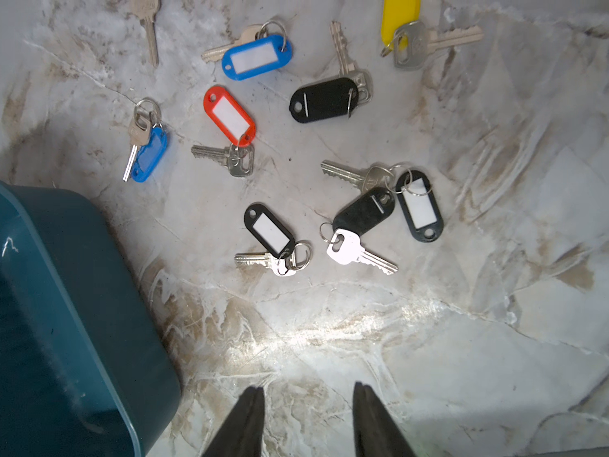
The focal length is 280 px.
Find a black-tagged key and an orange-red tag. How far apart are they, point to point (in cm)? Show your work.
Black-tagged key: pixel (360, 217), depth ≈ 19.8 cm
Orange-red tag: pixel (223, 109), depth ≈ 20.4 cm
Gap across the image ≈ 12.5 cm
Depth gap = 20.4 - 19.8 = 0.6 cm
Straight-line distance = sqrt(gap across the image^2 + depth gap^2) = sqrt(12.5^2 + 0.6^2) = 12.5 cm
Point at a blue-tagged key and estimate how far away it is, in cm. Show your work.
Pixel: (264, 55)
Opposite edges: (222, 68), (291, 46)
Span in the image = sqrt((291 - 222)^2 + (68 - 46)^2) = 72 px
True span ≈ 4.8 cm
Depth = focal length * true span / span in the image = 280 * 4.8 / 72 = 18.7 cm
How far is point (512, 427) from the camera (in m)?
0.206
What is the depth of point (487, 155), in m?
0.177
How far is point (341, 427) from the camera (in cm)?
23.7
